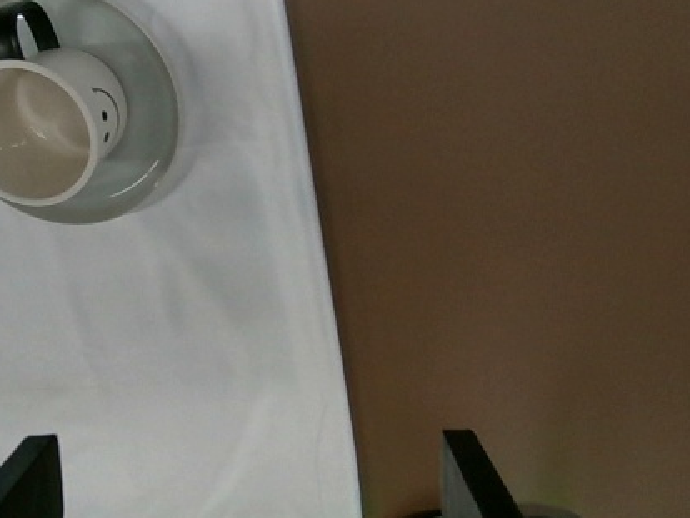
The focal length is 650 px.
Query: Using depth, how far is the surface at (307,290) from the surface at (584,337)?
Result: About 9 inches, straight-line.
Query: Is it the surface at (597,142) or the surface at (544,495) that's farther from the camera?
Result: The surface at (544,495), it's more distant.
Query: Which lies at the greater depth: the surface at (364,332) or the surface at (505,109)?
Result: I'd go with the surface at (364,332).
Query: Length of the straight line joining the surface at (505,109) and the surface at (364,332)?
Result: That's roughly 9 inches.
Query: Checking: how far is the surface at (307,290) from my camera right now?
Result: The surface at (307,290) sits about 22 inches away.
